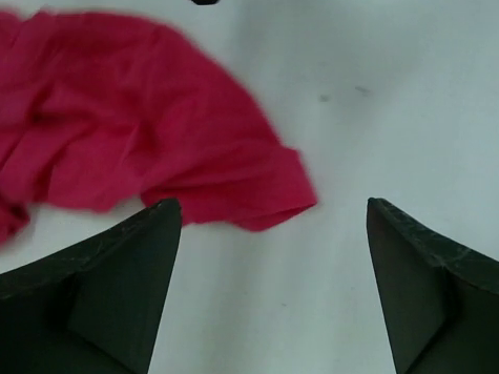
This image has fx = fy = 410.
Q1. How much more must the gripper move forward for its fingers to be level with the red cloth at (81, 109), in inches? Round it. Just the number.
A1. 6

Q2. Which way must you shift to be aligned with the red cloth: left or right?
A2. left

